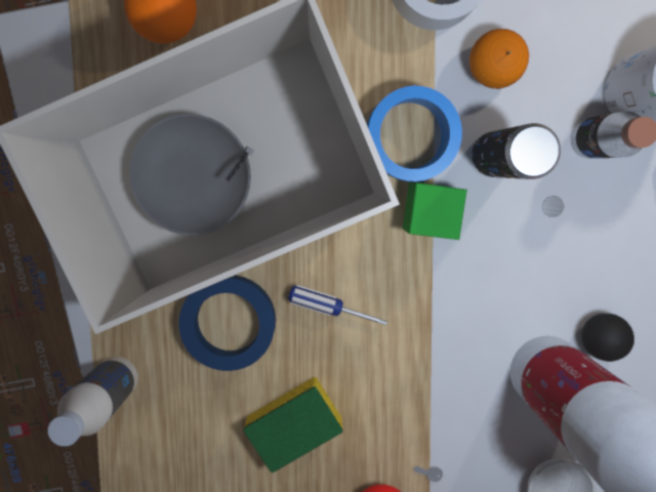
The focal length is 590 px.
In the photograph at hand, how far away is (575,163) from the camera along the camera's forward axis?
2.271ft

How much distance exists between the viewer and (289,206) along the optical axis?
0.691m

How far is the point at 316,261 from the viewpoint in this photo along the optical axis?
2.306 feet

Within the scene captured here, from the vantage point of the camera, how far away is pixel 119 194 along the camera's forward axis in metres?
0.686

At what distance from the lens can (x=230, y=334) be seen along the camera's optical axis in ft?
2.340

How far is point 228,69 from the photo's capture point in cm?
64.0

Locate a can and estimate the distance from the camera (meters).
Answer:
[517,152], 0.557 meters

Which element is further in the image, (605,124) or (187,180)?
(187,180)

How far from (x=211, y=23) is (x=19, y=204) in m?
0.880

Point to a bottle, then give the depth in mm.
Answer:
(93, 400), 605 mm

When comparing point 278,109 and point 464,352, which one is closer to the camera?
point 278,109

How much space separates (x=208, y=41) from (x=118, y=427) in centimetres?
48.3

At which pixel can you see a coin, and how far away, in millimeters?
[552,206], 697 millimeters

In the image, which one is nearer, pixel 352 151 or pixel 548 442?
pixel 352 151

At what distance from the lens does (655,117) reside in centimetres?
61.1

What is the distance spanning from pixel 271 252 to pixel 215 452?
33.5cm

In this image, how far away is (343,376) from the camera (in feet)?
2.369

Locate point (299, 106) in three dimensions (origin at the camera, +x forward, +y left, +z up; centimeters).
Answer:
(67.6, 3.2, 16.1)

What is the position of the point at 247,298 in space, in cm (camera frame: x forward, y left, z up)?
(68.3, 9.3, -6.1)

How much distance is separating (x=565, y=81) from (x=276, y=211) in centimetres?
36.7
